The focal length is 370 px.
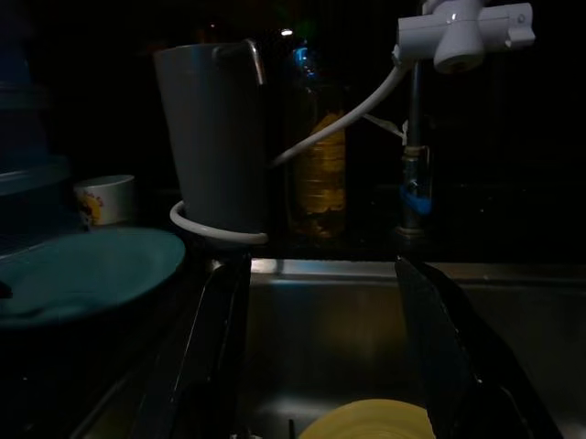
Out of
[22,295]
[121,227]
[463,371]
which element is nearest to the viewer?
[463,371]

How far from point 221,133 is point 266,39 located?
0.499 feet

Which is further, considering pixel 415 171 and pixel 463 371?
pixel 415 171

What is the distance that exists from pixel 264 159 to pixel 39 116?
0.386 m

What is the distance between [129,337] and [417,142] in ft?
1.202

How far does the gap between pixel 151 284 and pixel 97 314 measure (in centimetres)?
5.3

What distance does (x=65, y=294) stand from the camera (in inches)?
15.24

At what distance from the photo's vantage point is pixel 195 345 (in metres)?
0.069

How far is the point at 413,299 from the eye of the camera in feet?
0.319

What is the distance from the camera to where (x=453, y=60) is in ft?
0.861

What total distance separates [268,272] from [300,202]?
0.341ft

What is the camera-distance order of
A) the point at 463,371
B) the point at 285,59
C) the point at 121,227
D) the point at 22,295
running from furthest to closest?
1. the point at 121,227
2. the point at 285,59
3. the point at 22,295
4. the point at 463,371

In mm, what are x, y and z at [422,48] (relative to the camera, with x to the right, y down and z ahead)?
(94, -117, 264)

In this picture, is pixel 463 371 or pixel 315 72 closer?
pixel 463 371

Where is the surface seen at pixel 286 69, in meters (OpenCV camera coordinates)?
(-0.007, -0.175, 0.454)

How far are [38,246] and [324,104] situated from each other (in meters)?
0.403

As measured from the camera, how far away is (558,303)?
39.0 cm

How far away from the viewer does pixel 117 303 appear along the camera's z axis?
0.343 metres

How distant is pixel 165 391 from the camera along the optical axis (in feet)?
0.202

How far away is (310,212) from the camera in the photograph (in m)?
0.501

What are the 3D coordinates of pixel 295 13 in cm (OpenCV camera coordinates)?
(0.4, -24.0, 44.6)

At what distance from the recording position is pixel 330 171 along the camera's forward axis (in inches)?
18.68

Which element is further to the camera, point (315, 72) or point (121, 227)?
point (121, 227)
